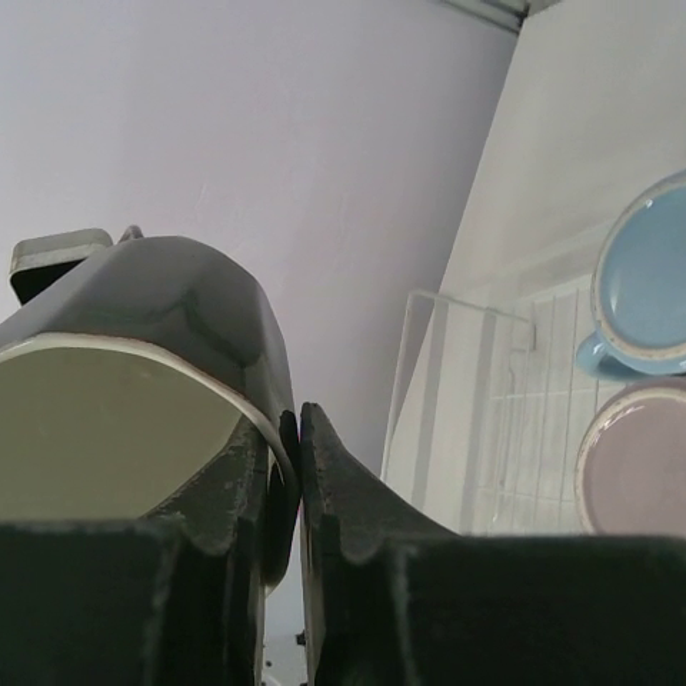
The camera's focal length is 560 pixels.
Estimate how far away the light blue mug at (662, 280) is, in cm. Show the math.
Actual size ~ 9.9 cm
Edge pixels: (662, 182), (662, 375)
Size in the image = 375 - 182 = 193 px
Distance from the camera = focal length * actual size / size in the image = 560 * 9.9 / 193 = 28.7 cm
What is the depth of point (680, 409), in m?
0.249
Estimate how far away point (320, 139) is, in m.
0.731
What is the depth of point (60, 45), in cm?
63.6
